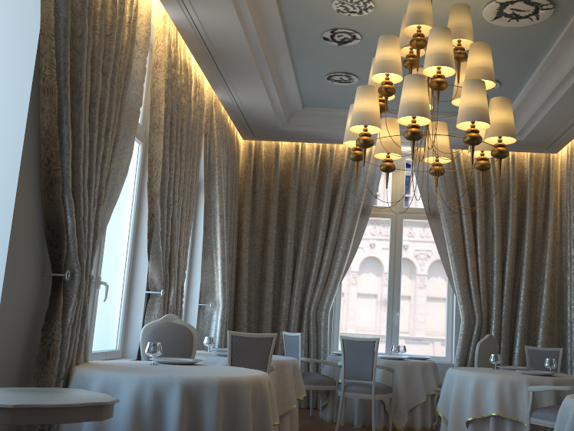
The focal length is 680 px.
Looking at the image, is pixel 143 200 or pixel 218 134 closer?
pixel 143 200

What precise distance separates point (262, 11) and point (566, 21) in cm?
304

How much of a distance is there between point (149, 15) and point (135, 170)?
1.64 metres

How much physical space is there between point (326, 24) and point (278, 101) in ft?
6.96

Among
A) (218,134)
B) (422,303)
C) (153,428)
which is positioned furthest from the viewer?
(422,303)

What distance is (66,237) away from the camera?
471cm

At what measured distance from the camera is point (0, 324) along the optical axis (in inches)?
168

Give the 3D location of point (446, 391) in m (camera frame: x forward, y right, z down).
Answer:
(7.31, 1.73, 1.89)

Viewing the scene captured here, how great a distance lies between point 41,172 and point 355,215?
253 inches

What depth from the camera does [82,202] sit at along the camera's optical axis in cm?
481

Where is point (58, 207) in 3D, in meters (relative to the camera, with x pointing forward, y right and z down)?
(4.67, -1.53, -0.05)

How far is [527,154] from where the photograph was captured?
10.6 meters

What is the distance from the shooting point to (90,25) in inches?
194

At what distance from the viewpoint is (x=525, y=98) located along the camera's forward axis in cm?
870

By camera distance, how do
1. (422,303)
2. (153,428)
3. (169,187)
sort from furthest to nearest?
(422,303)
(169,187)
(153,428)

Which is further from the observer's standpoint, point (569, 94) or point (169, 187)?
point (569, 94)

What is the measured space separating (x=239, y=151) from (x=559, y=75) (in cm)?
496

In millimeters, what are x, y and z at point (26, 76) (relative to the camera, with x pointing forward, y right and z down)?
(4496, -1689, -904)

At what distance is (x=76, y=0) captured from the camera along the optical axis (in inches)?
188

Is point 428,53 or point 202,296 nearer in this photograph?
point 428,53

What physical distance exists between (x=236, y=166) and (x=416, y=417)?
4.57m

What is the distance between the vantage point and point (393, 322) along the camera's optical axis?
10.7 m

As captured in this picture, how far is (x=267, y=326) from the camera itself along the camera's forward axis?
1032 centimetres
